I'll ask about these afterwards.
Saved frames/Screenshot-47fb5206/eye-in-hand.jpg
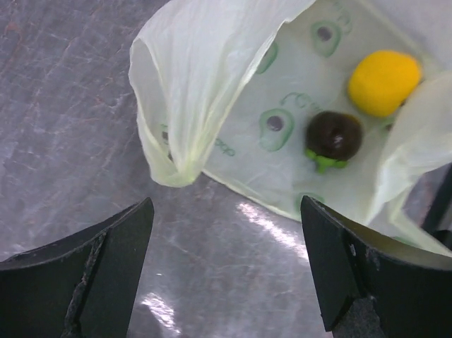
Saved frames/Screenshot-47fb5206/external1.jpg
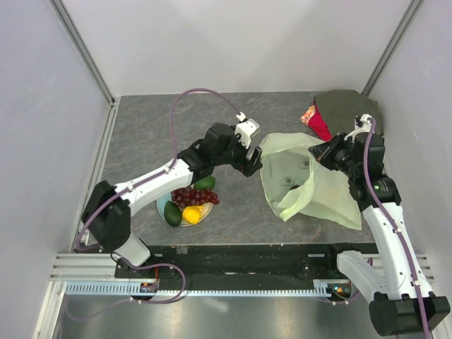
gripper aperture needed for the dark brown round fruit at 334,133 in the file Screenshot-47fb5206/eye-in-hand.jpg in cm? I'd estimate 6.4 cm.
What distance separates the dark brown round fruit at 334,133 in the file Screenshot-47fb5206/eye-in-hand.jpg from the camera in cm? 31.3 cm from the camera.
